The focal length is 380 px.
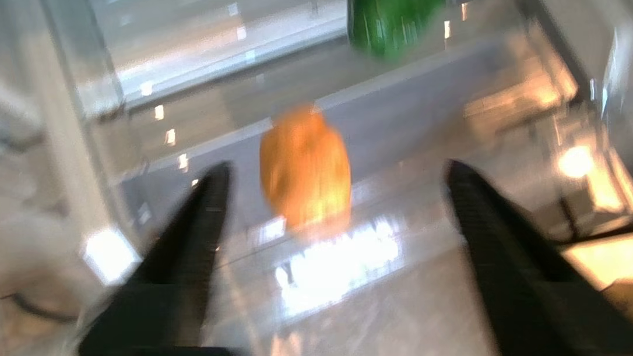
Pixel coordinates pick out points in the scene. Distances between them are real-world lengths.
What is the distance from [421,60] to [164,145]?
285 millimetres

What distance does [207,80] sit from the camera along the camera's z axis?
38.1cm

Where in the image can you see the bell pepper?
(396,6)

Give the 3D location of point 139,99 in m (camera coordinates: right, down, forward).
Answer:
(-0.172, -0.076, 0.365)

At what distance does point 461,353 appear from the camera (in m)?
1.111

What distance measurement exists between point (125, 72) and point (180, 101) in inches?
2.28

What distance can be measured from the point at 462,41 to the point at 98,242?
1.311 feet

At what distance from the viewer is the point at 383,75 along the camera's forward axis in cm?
41.0

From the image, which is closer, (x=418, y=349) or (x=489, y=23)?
(x=489, y=23)

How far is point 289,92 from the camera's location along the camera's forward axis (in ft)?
1.276

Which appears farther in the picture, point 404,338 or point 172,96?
point 404,338

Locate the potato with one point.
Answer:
(305, 166)

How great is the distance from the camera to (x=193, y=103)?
375 millimetres

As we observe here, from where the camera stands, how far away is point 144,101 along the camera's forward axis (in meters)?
0.368

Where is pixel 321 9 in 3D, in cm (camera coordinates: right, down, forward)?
(0.4, -15.6, 35.3)

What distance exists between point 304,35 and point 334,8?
0.040 meters

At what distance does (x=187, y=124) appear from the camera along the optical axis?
37.0cm

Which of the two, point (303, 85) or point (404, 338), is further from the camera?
point (404, 338)

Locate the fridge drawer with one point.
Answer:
[111,81]

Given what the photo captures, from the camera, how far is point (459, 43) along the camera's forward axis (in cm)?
41.9
